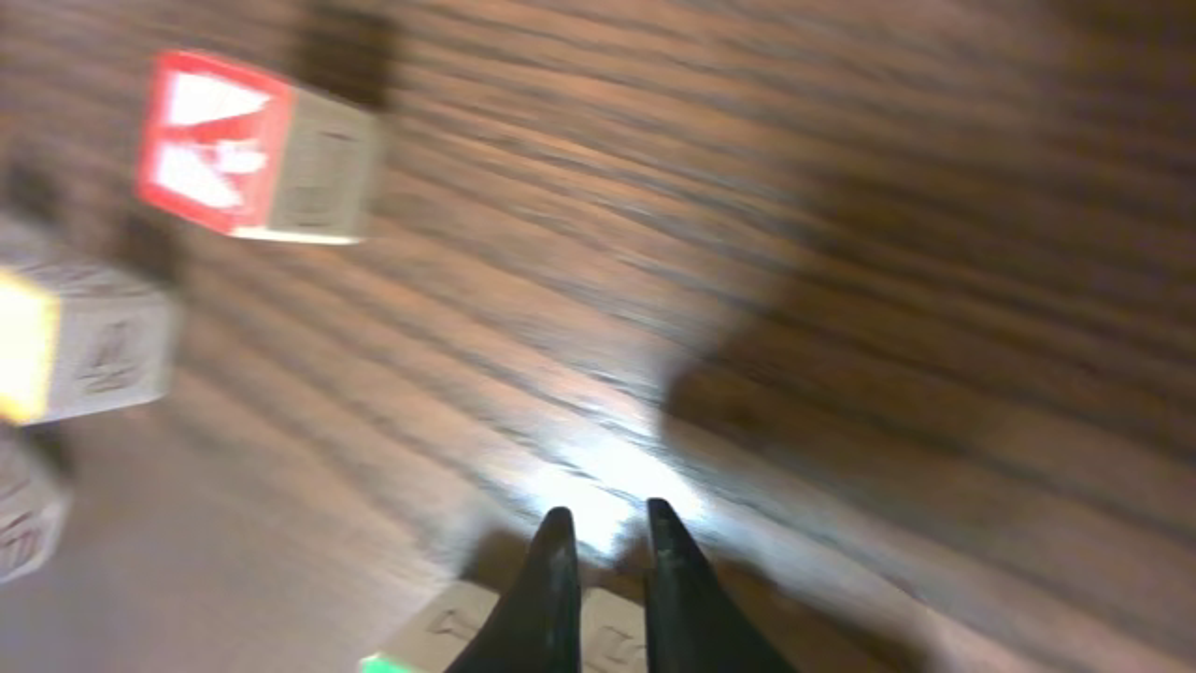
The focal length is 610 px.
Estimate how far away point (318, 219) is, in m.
0.127
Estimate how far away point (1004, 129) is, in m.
0.096
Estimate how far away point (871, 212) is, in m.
0.104
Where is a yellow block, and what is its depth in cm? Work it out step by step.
Pixel: (30, 307)
Edge pixels: (30, 283), (30, 421)
Apparent size = 421 - 283 = 138 px
Actual size: about 3.2 cm
Depth = focal length * actual size / apparent size = 610 * 3.2 / 138 = 14.1 cm
